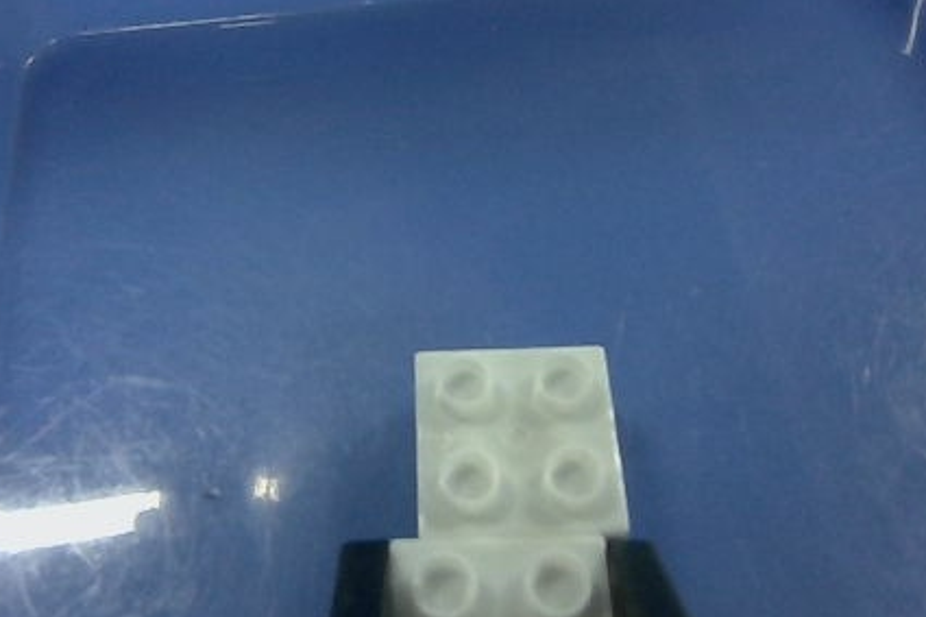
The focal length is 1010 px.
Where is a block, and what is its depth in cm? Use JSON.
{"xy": [517, 430], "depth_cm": 16.2}
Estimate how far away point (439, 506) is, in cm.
15.6
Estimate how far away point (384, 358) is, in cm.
19.2
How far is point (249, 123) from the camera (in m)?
0.227
